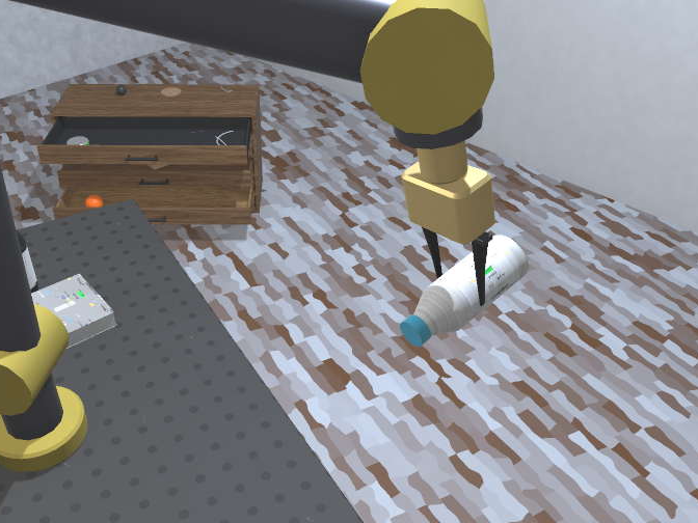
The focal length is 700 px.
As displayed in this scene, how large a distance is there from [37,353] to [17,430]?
0.432 ft

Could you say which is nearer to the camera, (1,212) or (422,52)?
(422,52)

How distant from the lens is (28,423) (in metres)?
0.89

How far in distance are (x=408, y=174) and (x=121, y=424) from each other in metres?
0.59

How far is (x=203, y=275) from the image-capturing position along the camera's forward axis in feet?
9.03

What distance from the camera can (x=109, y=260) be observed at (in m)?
1.28

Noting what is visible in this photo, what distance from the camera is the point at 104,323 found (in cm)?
112.3

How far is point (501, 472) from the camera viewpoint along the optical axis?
207.3 cm

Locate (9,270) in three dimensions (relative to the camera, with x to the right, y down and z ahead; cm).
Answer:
(-37.8, 1.0, 76.0)

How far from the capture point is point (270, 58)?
1.846 ft

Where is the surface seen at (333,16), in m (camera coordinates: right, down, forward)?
(-0.012, -0.186, 0.530)

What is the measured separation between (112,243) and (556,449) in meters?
1.48

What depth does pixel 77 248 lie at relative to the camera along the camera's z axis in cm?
130.9

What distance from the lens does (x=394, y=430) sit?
217.8cm

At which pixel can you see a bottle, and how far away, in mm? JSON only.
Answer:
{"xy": [462, 294], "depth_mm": 700}

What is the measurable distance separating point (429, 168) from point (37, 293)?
812mm
